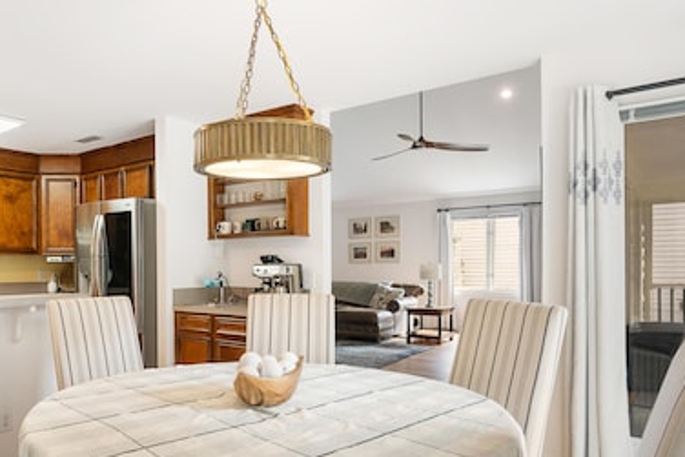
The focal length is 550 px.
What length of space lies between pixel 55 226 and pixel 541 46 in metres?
4.44

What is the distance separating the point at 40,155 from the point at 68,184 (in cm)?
40

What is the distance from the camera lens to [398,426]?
57.8 inches

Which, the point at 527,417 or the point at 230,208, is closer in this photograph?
the point at 527,417

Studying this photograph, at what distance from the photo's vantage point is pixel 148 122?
4372 mm

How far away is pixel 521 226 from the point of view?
30.6 ft

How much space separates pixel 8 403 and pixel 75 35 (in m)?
1.96

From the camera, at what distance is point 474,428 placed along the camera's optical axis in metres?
1.49

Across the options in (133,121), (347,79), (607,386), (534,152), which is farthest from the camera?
(534,152)

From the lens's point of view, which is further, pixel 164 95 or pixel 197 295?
pixel 197 295

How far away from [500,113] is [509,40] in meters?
3.82

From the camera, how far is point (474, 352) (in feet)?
7.52

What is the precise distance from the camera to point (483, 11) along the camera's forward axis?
279 cm

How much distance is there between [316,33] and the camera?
290 centimetres

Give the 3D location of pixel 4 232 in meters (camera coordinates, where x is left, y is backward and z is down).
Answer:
(3.25, -4.83, 0.02)

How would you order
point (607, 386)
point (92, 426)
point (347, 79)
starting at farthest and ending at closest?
point (347, 79), point (607, 386), point (92, 426)

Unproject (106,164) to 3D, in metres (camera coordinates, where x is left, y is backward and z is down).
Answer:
(2.28, -5.05, -0.62)

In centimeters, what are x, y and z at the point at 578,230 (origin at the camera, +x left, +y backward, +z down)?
(-121, -317, 2)

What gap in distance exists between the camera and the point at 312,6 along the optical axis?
259 cm

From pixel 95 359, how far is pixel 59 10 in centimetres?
161

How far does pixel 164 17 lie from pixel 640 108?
2437 millimetres

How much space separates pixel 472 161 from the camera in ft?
27.6

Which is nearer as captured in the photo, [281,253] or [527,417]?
[527,417]
